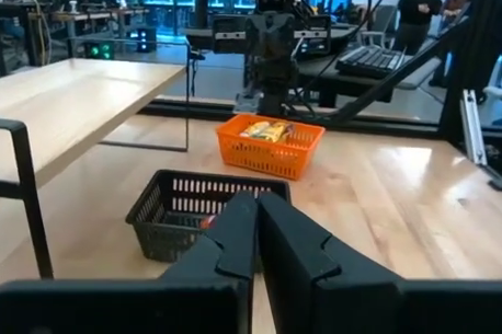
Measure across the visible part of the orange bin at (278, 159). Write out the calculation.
Physical size ~ 14.8 cm
Edge pixels: (218, 136), (312, 154)
Size in pixels = sqrt((312 - 218)**2 + (154 - 136)**2) = 96 px
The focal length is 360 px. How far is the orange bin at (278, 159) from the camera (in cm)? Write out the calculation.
Distance = focal length * physical size / size in pixels = 360 * 14.8 / 96 = 55.5 cm
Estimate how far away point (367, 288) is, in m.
0.043
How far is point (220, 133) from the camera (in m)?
0.567
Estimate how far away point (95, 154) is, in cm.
60.8
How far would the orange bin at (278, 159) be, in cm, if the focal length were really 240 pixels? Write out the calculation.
Distance = focal length * physical size / size in pixels = 240 * 14.8 / 96 = 37.0 cm
